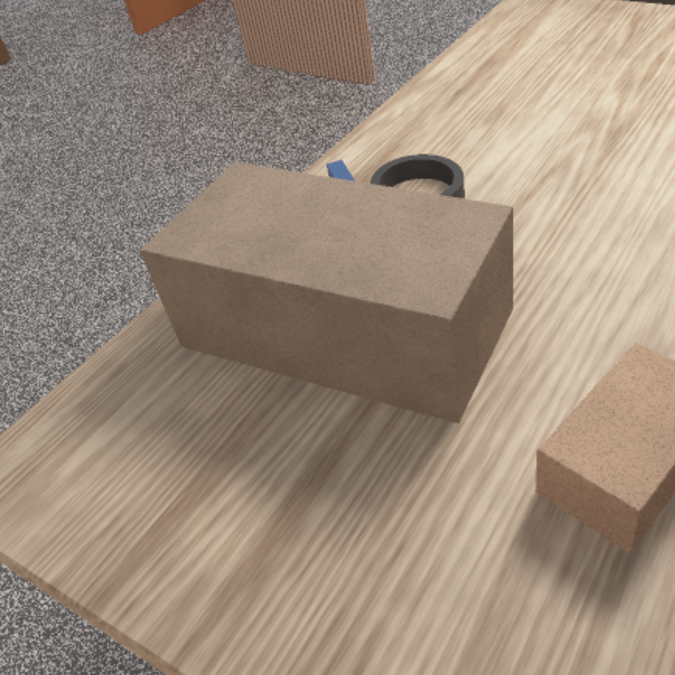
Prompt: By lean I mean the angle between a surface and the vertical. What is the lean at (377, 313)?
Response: Approximately 0°

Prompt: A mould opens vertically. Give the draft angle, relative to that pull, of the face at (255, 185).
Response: Approximately 90°

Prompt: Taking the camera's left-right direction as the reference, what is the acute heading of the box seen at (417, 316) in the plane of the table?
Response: Approximately 28°

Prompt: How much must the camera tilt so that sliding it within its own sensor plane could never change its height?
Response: Approximately 47°

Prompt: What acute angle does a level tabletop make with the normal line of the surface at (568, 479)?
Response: Approximately 1°

